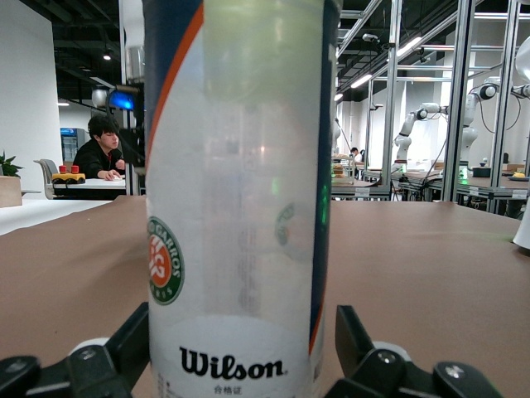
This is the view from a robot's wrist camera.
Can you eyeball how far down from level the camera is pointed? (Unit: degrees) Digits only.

7

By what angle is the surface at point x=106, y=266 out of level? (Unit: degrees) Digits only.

0

